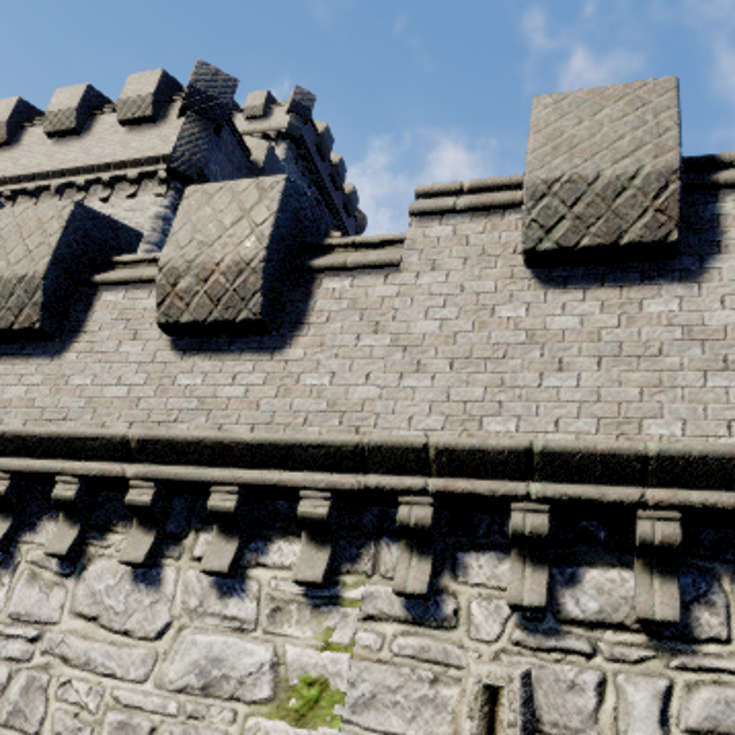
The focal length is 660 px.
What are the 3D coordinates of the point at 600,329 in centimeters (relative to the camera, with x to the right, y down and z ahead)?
(210, -32, 597)

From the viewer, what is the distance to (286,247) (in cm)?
755

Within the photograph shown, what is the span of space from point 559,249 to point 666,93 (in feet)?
5.93

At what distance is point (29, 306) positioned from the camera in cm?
812

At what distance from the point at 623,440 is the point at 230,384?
12.9ft

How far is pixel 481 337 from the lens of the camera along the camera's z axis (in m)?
6.31

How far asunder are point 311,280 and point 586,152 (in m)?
3.05

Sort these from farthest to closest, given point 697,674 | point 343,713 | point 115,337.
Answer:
1. point 115,337
2. point 343,713
3. point 697,674

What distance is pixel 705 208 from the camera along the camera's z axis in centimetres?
630

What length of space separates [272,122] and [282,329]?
36.1 metres

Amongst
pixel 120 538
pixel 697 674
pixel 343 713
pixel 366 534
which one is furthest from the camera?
pixel 120 538

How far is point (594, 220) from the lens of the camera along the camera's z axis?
6.17 m

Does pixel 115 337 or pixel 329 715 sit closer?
pixel 329 715

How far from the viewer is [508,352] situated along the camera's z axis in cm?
614

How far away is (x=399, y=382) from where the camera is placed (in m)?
6.34

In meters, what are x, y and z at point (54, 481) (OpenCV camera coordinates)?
(-3.60, 1.33, 7.49)

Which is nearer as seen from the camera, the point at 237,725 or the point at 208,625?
the point at 237,725

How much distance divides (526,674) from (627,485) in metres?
1.74

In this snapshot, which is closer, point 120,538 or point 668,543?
point 668,543

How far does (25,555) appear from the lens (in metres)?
7.31

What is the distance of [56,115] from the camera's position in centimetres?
2270

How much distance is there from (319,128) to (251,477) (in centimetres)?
3929

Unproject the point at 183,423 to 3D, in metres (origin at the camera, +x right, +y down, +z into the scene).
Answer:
(-1.94, 0.62, 6.94)
